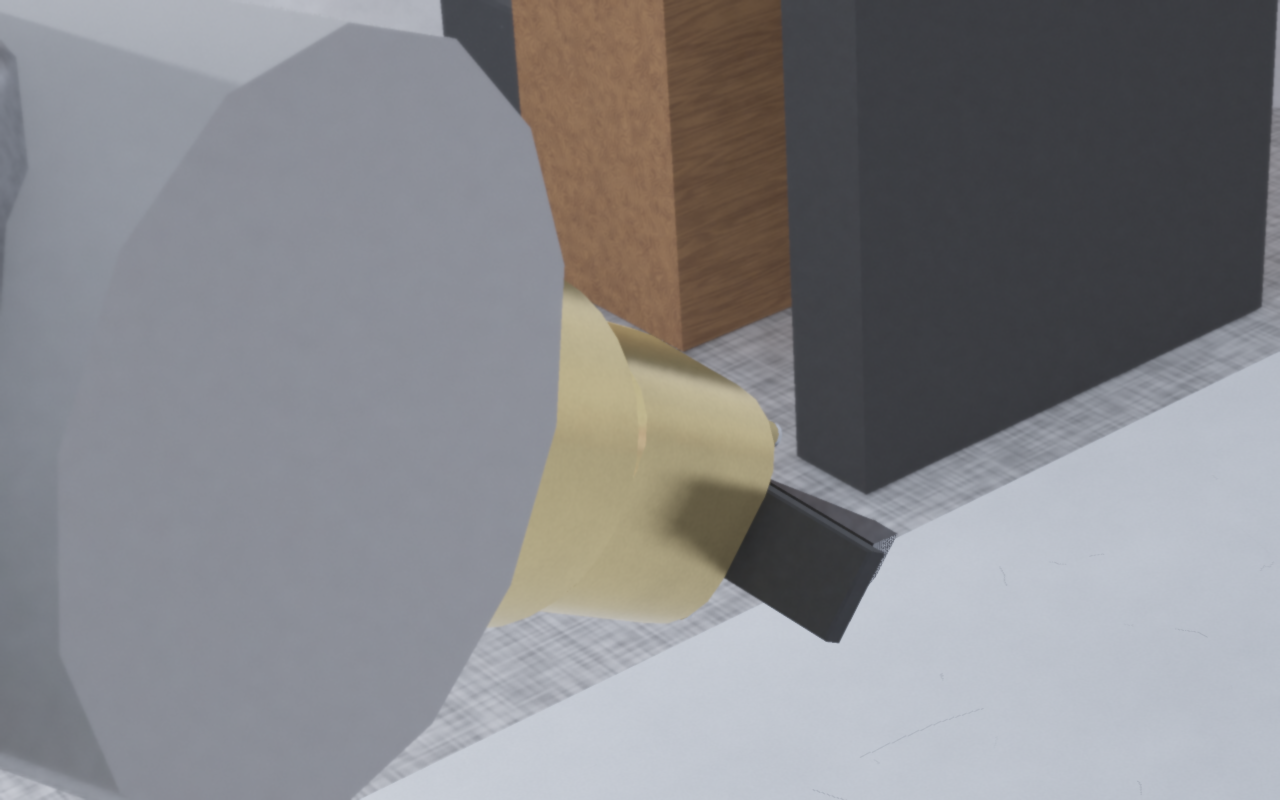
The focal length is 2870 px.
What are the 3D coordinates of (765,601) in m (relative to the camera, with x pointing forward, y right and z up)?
(0.504, 0.022, -0.035)

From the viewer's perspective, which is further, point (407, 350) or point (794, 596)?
point (794, 596)

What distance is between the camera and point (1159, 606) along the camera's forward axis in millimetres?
759

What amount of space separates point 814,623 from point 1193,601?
0.287m

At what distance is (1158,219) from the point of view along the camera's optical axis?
237.2cm

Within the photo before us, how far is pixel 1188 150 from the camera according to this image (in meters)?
2.365

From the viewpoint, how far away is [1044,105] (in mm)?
2234

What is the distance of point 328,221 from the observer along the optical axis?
337 millimetres

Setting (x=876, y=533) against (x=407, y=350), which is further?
(x=876, y=533)

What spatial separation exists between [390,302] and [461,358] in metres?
0.019

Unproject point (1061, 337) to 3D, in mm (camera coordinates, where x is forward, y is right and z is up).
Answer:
(2348, 344, 51)

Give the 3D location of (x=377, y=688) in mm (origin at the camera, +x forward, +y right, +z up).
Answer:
(368, -34, -37)

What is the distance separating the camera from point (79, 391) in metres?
0.305

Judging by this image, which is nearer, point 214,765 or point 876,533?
point 214,765

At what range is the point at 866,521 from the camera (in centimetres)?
54.6

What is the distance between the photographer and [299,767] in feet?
1.167

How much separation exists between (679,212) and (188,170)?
2127 mm

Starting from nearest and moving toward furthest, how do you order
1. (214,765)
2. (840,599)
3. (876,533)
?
1. (214,765)
2. (840,599)
3. (876,533)

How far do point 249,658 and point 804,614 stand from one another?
17.5cm

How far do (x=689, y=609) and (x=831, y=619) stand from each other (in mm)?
25

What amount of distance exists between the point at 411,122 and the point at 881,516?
1911 mm

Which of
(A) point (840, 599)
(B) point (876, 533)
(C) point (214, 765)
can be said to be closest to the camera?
(C) point (214, 765)

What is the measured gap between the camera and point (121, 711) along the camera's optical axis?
323 millimetres
